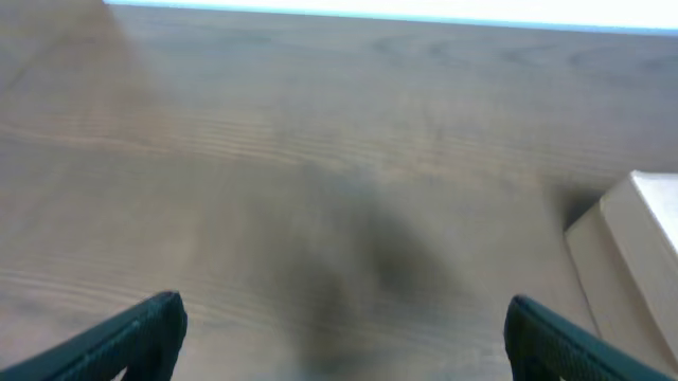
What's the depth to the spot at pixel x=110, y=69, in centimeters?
52.0 cm
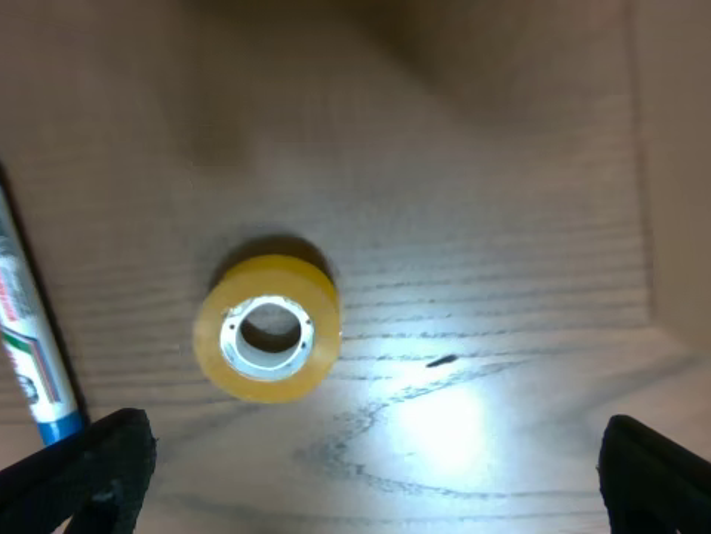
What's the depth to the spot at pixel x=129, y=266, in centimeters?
19.2 cm
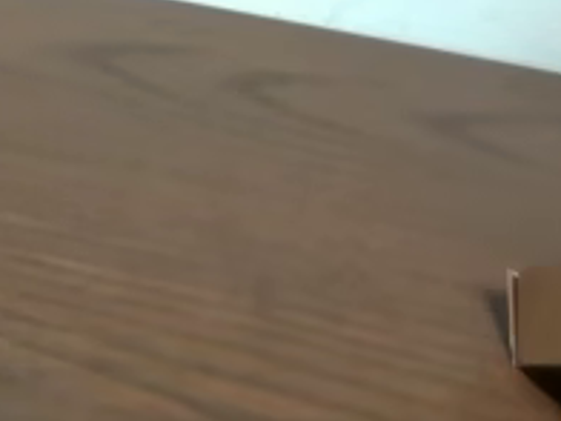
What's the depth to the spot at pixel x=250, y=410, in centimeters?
32.1 cm
